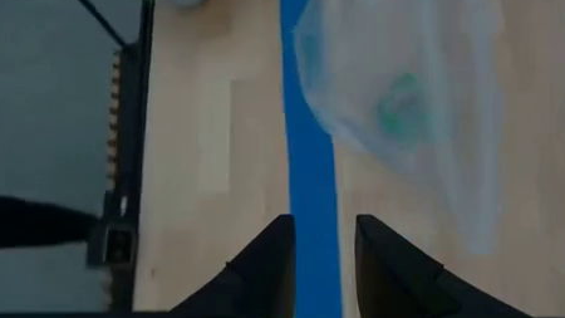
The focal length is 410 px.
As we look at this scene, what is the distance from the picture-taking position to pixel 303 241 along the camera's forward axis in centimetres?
42.0

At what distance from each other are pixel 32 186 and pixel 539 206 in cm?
174.5

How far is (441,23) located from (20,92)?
1886mm

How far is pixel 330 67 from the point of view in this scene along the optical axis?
0.461 meters

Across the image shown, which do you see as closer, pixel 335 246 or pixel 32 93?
pixel 335 246

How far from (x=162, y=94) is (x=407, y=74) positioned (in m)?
0.307

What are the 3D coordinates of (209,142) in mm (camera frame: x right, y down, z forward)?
(-88, -20, 488)

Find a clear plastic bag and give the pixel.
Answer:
[414,71]

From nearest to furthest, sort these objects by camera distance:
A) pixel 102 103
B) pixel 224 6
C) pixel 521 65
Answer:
1. pixel 521 65
2. pixel 224 6
3. pixel 102 103

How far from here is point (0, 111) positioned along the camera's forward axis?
177.3 cm

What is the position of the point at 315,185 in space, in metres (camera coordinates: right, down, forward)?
(0.035, 0.028, 0.431)

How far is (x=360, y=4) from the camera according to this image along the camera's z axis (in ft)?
1.540

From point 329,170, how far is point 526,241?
19.2 centimetres

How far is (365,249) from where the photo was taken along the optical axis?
3.55 inches

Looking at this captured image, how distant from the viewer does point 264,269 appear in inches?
2.83

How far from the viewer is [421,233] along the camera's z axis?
15.22 inches

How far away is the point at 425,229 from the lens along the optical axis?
0.386 metres

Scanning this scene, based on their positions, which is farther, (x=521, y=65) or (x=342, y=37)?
(x=342, y=37)
